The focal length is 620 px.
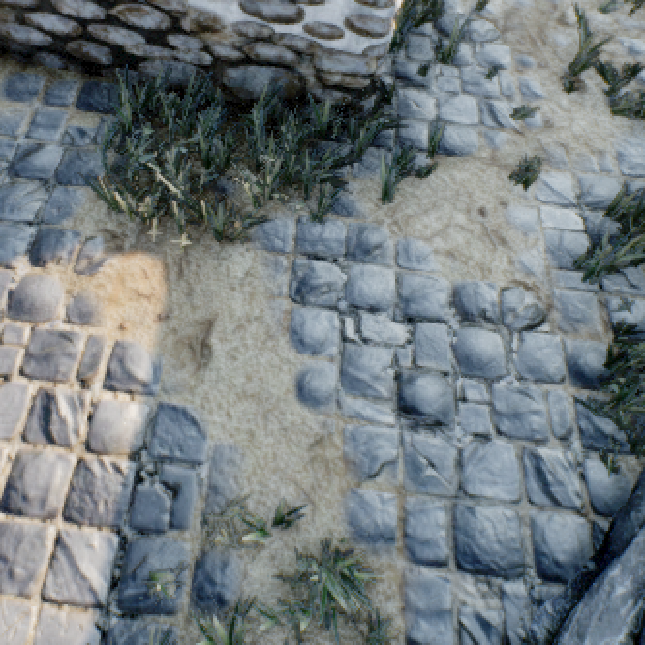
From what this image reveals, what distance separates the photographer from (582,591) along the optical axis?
8.40ft

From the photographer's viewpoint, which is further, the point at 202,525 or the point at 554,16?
the point at 554,16

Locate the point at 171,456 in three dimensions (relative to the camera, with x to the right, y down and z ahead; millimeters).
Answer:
(-603, 500, 2549)

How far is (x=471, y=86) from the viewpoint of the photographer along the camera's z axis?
11.9ft

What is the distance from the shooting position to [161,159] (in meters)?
3.11

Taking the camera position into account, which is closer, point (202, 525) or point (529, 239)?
point (202, 525)

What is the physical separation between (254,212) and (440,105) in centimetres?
141

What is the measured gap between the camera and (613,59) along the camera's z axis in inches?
153

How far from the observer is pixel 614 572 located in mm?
2490

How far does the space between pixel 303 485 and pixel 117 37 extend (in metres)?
2.39

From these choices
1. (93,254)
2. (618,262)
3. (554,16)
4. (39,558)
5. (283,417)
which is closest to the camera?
(39,558)

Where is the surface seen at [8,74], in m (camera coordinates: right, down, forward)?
(-1.79, -1.41, 3.22)

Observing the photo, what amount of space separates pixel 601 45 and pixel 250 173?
2.28m

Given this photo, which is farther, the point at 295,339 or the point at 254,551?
the point at 295,339

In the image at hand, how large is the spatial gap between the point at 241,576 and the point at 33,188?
1995 millimetres

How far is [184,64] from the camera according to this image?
313 centimetres

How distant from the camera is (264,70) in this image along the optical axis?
3097 mm

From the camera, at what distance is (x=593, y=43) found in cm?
393

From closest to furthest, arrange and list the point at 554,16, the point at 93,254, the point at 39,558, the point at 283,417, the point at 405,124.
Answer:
the point at 39,558 < the point at 283,417 < the point at 93,254 < the point at 405,124 < the point at 554,16

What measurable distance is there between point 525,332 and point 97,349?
1.92 m

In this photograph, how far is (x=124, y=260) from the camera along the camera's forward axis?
2.85 meters

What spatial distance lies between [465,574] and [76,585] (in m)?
1.40

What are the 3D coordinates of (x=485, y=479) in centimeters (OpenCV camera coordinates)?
(64, 59, 269)
